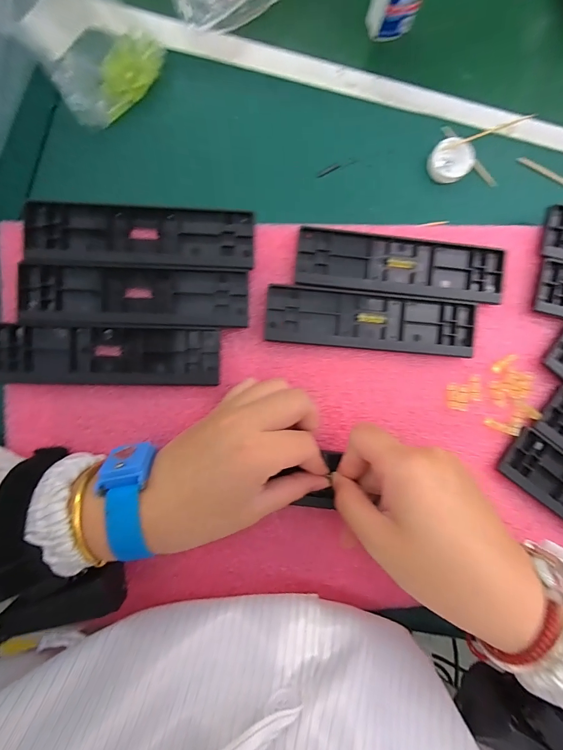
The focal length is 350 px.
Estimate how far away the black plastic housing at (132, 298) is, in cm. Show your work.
Endpoints: (17, 291), (247, 300)
True span ≈ 16.6 cm
Apparent span = √((247 - 17)² + (300 - 291)²) = 230 px
Distance from the camera = focal length × true span / apparent span = 350 × 16.6 / 230 = 25.3 cm
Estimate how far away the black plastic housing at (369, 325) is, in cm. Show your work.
Endpoints: (265, 313), (474, 330)
True span ≈ 15.8 cm
Apparent span = √((474 - 265)² + (330 - 313)²) = 210 px
Distance from the camera = focal length × true span / apparent span = 350 × 15.8 / 210 = 26.3 cm
